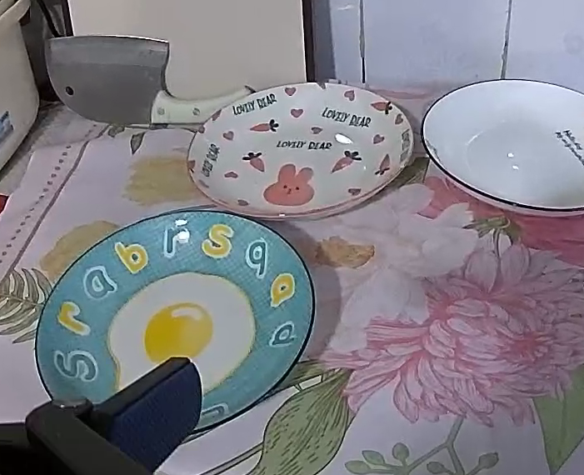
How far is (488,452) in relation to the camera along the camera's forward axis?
35.0cm

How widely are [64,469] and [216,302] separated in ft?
1.242

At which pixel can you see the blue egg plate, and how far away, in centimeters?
[173, 317], 45.6 centimeters

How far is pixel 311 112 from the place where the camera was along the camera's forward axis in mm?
619

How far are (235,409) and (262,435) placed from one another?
25 millimetres

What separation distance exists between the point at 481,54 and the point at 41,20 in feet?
1.637

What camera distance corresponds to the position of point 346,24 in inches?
25.05

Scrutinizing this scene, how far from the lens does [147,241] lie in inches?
19.52

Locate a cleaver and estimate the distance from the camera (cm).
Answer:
(110, 88), 65.9 cm

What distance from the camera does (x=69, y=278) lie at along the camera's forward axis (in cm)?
46.4

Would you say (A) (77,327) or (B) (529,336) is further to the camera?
(A) (77,327)

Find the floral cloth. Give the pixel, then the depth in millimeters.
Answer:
[386, 454], 360 millimeters

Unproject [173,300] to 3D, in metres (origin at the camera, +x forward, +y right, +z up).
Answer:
(0.469, -0.091, -0.048)

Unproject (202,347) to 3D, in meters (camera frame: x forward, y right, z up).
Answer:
(0.431, -0.064, -0.076)

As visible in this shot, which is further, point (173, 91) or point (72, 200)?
point (173, 91)

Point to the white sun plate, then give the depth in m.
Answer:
(531, 145), 0.566 m

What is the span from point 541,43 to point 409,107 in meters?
0.159

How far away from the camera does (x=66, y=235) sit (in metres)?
0.546

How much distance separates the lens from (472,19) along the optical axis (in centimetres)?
60.0

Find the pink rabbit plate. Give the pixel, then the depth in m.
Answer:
(300, 158), 0.578 m

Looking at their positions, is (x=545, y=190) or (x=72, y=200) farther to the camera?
(x=72, y=200)

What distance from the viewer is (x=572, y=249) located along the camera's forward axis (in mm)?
462
